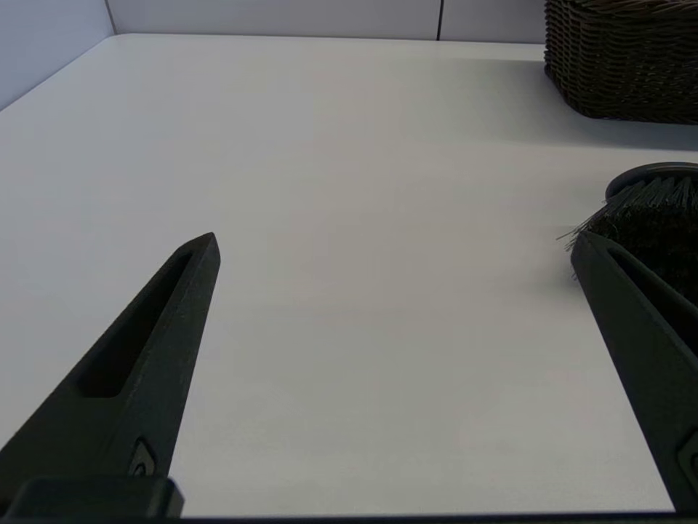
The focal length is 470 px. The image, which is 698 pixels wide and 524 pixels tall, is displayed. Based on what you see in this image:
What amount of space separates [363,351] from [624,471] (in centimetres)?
11.6

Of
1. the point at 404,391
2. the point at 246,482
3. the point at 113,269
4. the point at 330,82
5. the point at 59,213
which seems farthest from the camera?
the point at 330,82

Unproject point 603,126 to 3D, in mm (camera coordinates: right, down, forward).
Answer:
(224, -119, 403)

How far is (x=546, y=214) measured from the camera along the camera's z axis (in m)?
0.303

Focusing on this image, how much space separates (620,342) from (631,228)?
15.8 cm

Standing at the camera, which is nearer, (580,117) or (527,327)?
(527,327)

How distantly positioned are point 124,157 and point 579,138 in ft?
1.193

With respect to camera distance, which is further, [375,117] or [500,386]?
[375,117]

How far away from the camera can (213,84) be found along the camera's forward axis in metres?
0.471

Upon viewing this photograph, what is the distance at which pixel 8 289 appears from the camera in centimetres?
25.2

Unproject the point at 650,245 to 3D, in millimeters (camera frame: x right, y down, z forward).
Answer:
(153, -8, 230)

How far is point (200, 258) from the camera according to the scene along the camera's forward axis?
0.110 m

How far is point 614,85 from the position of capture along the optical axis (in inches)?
15.22

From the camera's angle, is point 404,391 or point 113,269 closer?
point 404,391

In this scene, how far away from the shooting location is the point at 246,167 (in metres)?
0.349

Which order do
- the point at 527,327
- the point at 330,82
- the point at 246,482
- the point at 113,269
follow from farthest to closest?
the point at 330,82 > the point at 113,269 > the point at 527,327 > the point at 246,482

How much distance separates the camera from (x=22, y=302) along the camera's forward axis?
0.245 metres

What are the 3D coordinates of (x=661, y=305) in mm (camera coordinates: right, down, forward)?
(64, 9, 94)

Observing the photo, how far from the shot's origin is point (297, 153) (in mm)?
364

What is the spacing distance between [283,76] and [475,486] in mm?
437

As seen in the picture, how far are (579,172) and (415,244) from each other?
0.518 ft

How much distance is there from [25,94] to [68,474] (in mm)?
507

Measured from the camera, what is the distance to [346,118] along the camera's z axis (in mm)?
411
